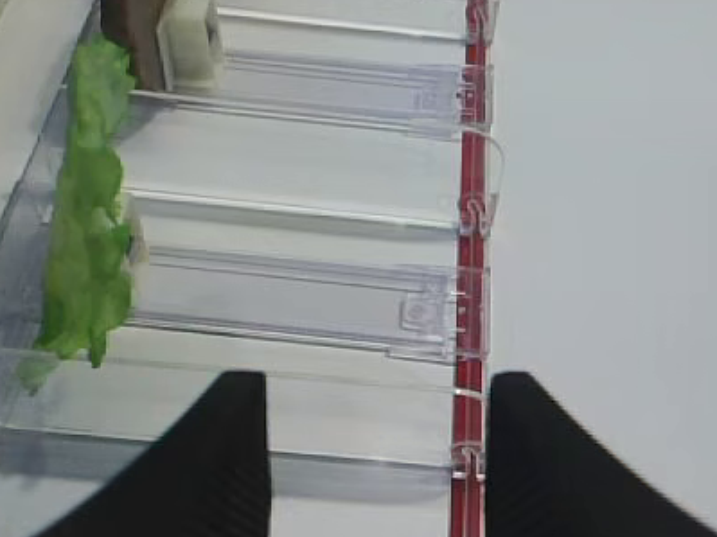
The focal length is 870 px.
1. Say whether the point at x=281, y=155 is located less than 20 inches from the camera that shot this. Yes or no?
yes
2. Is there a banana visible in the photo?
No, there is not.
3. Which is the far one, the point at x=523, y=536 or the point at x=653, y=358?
It would be the point at x=653, y=358.
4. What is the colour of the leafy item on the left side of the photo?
Green
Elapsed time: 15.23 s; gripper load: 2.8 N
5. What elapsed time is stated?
The stated elapsed time is 15.23 s.
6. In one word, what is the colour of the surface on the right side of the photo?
White
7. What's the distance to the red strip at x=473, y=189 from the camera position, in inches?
It's roughly 14.7 inches from the lens.
